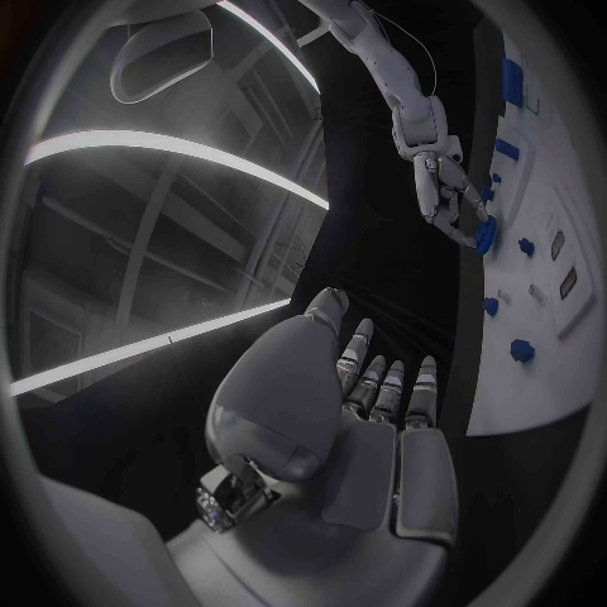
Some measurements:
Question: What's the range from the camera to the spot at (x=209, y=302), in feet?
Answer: 7.1 ft

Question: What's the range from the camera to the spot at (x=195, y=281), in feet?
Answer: 6.4 ft

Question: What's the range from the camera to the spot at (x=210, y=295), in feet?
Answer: 7.0 ft

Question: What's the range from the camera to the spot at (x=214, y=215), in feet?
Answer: 6.1 ft

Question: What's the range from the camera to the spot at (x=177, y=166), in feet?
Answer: 4.1 ft

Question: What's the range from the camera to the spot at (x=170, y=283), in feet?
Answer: 5.7 ft

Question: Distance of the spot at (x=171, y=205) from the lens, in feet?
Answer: 4.7 ft

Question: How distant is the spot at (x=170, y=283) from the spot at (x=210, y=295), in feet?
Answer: 1.8 ft

